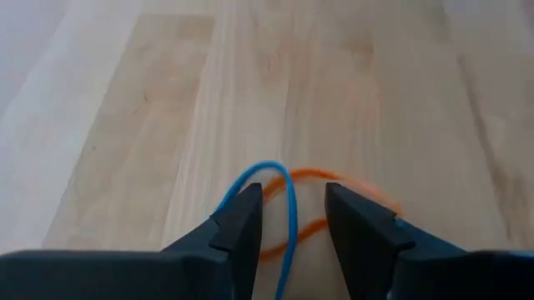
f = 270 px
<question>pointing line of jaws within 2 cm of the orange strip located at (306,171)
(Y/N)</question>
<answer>Y</answer>
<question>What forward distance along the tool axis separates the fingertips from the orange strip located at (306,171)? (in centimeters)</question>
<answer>1.4 cm.</answer>
